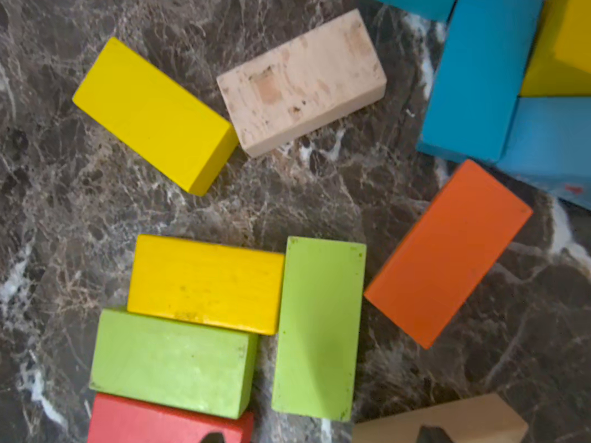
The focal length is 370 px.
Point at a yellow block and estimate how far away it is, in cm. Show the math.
Location: (142, 106)
Endpoints: (90, 69), (222, 167)
Size in the image = √((222 − 90)² + (167 − 69)²) = 164 px
True size ≈ 6.3 cm
Depth = focal length × true size ÷ size in the image = 370 × 6.3 ÷ 164 = 14.2 cm
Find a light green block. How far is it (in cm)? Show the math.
Location: (323, 265)
Endpoints: (279, 325), (358, 332)
Size in the image = √((358 − 279)² + (332 − 325)²) = 79 px
True size ≈ 2.9 cm
Depth = focal length × true size ÷ size in the image = 370 × 2.9 ÷ 79 = 13.6 cm
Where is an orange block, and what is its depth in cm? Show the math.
Location: (475, 217)
Endpoints: (394, 322), (500, 183)
Size in the image = √((500 − 394)² + (322 − 183)²) = 175 px
True size ≈ 5.9 cm
Depth = focal length × true size ÷ size in the image = 370 × 5.9 ÷ 175 = 12.5 cm
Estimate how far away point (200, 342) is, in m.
0.141
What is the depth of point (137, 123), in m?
0.146
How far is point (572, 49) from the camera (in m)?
0.119
